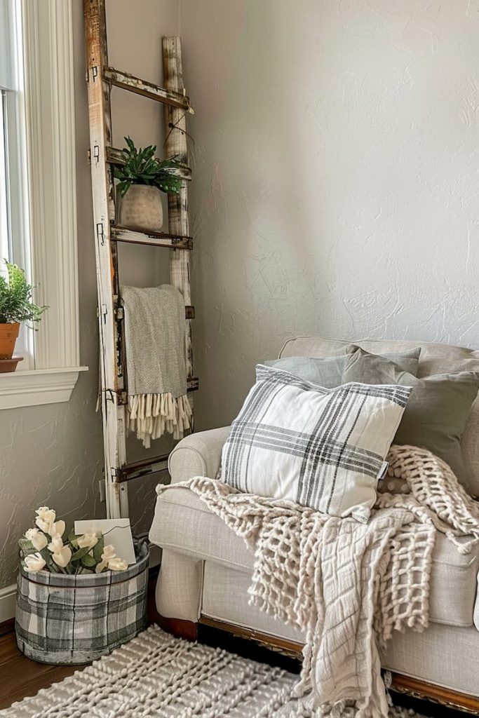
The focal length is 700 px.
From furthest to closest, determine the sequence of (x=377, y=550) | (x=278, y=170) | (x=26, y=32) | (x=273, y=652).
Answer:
(x=278, y=170) → (x=26, y=32) → (x=273, y=652) → (x=377, y=550)

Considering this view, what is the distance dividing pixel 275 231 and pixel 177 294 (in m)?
0.48

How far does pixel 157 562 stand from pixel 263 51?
2080 mm

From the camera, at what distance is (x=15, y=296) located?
2.18m

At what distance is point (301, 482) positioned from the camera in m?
1.89

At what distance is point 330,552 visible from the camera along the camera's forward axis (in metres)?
1.72

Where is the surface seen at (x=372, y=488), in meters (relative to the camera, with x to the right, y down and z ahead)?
(0.35, 0.34, 1.85)

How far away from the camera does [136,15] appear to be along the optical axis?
2768 mm

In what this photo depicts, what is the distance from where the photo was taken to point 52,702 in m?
1.80

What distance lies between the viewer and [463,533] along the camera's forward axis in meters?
1.68

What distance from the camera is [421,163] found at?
248cm

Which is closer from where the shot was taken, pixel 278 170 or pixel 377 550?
pixel 377 550

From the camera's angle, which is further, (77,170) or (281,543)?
(77,170)

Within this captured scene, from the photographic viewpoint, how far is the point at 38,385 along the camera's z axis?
7.78 ft

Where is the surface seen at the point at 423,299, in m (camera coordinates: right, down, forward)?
(0.66, -0.21, 2.51)

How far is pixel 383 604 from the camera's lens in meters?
1.64

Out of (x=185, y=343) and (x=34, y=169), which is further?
(x=185, y=343)

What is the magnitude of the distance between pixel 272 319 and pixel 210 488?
1040 millimetres

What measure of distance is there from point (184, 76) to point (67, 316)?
1.24 metres

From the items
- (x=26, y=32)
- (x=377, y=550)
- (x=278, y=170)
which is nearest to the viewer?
(x=377, y=550)

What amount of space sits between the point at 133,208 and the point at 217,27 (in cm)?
94

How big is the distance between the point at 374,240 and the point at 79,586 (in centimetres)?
157

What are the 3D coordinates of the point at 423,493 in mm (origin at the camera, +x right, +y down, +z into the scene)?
(478, 350, 1817)
